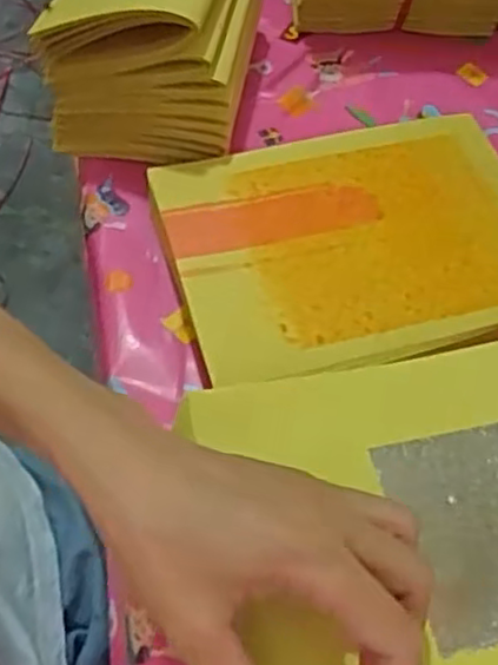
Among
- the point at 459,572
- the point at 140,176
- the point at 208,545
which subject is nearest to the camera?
the point at 208,545

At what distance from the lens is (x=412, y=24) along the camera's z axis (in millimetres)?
622

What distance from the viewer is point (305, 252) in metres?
0.470

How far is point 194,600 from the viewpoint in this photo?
287 millimetres

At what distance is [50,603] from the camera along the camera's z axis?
0.550 m

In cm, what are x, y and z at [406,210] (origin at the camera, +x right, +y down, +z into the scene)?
(9.8, -7.7, 49.4)

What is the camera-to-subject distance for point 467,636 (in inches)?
13.32

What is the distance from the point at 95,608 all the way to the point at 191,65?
366mm

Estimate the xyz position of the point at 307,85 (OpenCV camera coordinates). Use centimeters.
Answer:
(4.3, -18.3, 57.4)

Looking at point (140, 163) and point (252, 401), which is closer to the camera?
point (252, 401)

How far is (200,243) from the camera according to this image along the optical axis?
1.531 ft

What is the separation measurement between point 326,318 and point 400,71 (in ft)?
0.799

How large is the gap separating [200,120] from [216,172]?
34 mm

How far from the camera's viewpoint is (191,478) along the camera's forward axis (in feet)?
0.975

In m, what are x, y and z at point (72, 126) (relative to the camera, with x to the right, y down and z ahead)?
(-0.116, -0.135, 0.508)

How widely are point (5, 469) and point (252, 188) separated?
268 millimetres

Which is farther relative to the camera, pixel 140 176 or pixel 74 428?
pixel 140 176

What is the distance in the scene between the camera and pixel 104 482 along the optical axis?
11.47 inches

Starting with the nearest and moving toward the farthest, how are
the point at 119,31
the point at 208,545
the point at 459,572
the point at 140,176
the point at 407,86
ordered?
the point at 208,545, the point at 459,572, the point at 119,31, the point at 140,176, the point at 407,86

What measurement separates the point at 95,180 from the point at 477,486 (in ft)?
1.003

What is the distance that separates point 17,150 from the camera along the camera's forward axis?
4.907ft

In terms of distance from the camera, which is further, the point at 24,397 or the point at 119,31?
the point at 119,31

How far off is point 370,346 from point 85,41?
0.246 m
